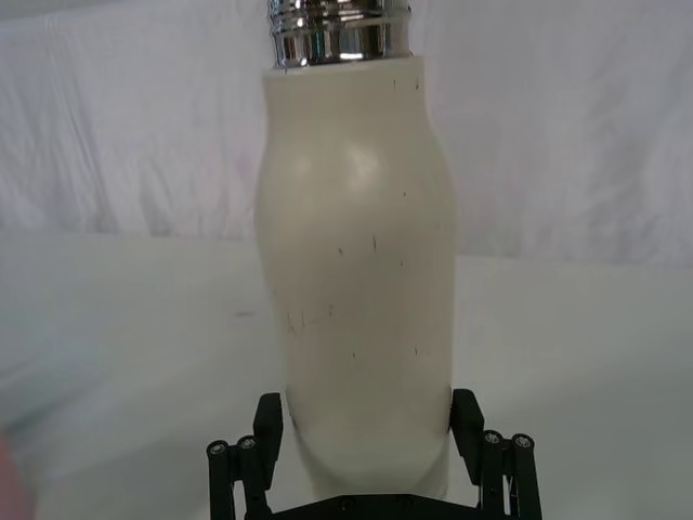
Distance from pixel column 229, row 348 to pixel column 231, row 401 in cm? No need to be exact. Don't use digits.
Seven centimetres

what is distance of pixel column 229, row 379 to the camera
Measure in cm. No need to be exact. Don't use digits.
Thirty-two centimetres

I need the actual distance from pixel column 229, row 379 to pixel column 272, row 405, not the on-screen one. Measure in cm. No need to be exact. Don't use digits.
Eighteen centimetres

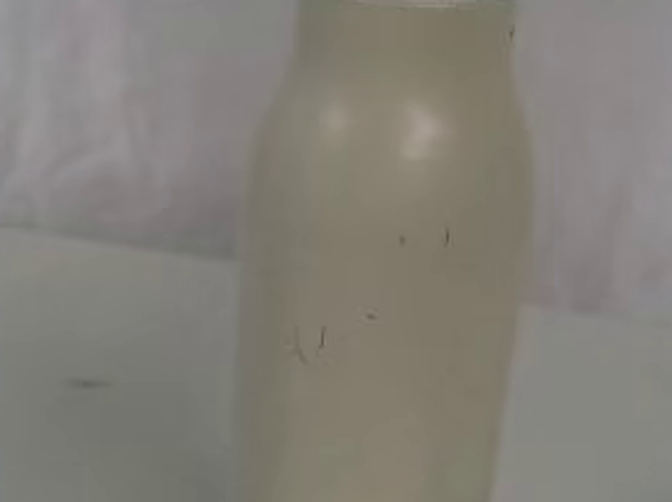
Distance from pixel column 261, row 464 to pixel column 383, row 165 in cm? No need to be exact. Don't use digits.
Eight centimetres

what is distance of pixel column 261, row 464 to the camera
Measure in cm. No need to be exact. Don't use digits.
Twenty-two centimetres

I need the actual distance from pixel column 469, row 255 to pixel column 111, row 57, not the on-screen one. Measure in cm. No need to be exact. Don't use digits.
Forty-eight centimetres

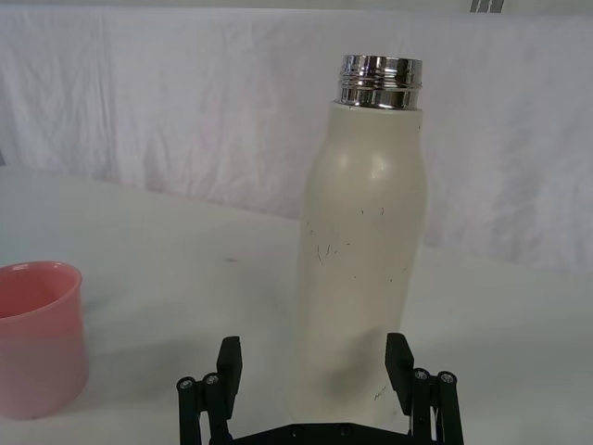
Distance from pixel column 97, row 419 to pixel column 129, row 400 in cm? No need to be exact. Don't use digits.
Two centimetres

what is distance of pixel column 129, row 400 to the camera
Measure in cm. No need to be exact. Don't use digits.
Twenty-five centimetres

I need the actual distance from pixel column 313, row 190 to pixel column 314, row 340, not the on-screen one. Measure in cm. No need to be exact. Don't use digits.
Nine centimetres

